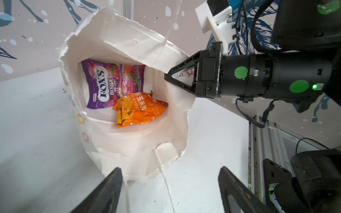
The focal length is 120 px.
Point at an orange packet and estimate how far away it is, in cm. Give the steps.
Pixel: (144, 110)
Opposite edges: (137, 92), (144, 123)
Apparent size = sqrt((144 - 137)^2 + (123 - 92)^2) = 32 px
Real size: about 8.7 cm
Distance = focal length * real size / apparent size = 120 * 8.7 / 32 = 32.6 cm
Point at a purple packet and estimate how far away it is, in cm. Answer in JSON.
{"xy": [103, 83], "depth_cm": 29.1}
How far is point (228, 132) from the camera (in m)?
0.41
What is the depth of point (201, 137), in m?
0.37
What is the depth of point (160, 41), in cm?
17.0
